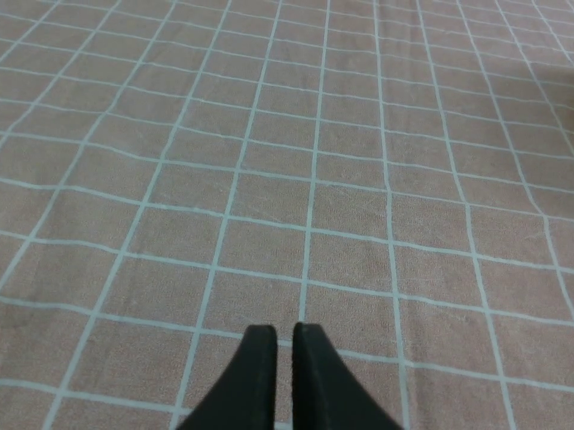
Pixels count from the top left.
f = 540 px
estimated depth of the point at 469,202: 34.9 centimeters
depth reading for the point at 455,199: 35.0 centimeters
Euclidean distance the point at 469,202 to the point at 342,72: 16.9 centimeters
